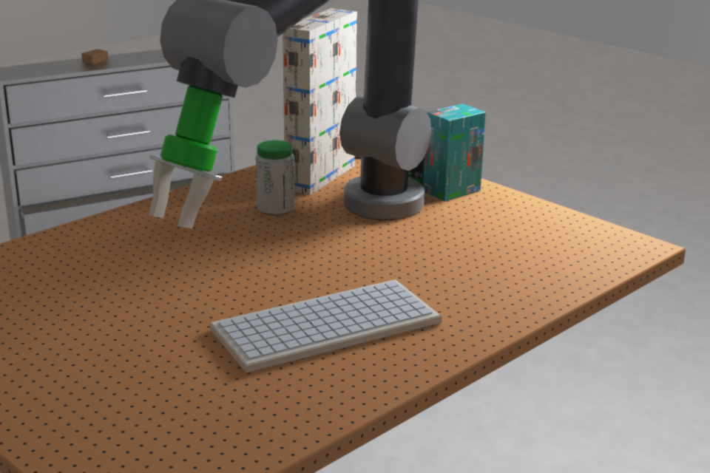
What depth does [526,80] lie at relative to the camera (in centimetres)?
608.9

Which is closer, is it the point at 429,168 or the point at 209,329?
the point at 209,329

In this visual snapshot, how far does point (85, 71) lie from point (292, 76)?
1.818 metres

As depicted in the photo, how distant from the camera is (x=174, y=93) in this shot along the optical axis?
3.712 metres

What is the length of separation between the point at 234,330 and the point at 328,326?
5.16 inches

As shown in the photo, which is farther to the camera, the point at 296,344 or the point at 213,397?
the point at 296,344

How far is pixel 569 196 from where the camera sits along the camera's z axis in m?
4.536

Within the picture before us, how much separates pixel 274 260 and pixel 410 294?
0.255 m

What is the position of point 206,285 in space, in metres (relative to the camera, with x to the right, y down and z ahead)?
(-0.225, 0.075, 1.668)

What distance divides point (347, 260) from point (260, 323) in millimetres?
270

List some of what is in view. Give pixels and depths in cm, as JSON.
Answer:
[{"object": "box", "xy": [319, 94], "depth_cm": 195.6}, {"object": "keyboard", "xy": [322, 324], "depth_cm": 152.7}]

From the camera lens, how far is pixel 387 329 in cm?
152.4

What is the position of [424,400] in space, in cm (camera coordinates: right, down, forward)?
(8.9, 21.1, 140.7)

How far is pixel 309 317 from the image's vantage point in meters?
1.544

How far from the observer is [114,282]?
65.86 inches

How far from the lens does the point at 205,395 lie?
1.388 meters

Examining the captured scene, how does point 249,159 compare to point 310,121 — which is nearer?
point 310,121

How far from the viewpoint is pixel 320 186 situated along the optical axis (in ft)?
6.670
